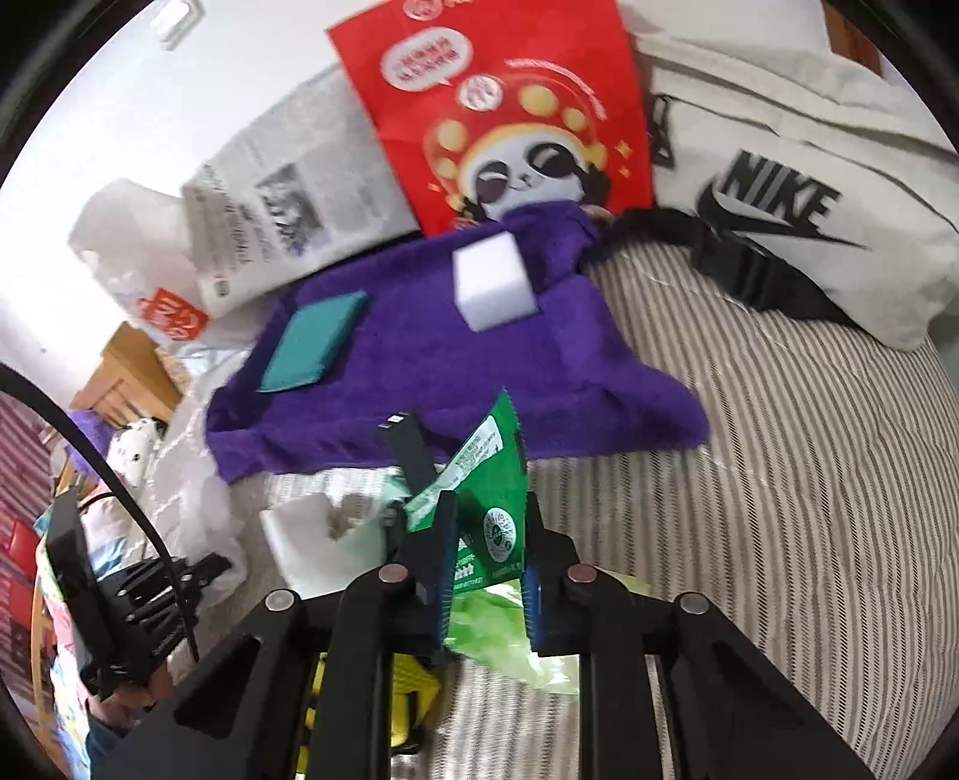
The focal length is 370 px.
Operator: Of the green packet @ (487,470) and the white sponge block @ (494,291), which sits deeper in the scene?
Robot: The white sponge block.
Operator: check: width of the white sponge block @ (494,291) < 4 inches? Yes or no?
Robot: Yes.
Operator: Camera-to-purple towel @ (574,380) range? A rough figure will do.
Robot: 7 inches.
